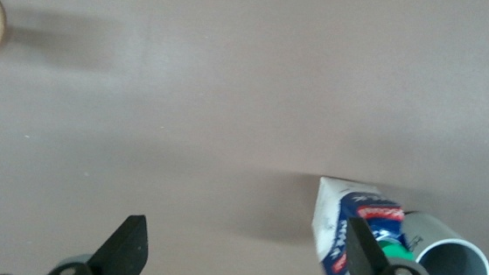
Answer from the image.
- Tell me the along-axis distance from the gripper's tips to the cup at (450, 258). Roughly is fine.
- 25 cm
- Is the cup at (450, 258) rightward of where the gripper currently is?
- yes
